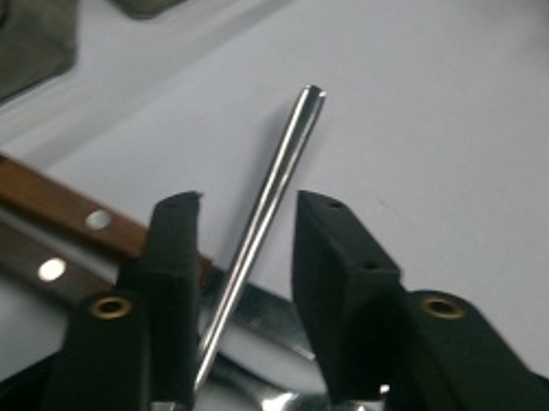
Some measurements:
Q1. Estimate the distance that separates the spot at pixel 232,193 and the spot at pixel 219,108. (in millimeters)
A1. 42

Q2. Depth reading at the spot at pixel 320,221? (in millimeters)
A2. 93

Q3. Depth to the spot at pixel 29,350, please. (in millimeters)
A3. 122

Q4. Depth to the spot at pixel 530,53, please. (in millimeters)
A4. 298

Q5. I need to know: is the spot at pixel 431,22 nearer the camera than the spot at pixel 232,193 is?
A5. no

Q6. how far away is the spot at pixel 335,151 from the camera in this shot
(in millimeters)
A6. 203

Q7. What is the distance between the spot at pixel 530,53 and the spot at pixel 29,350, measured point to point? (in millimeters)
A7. 305

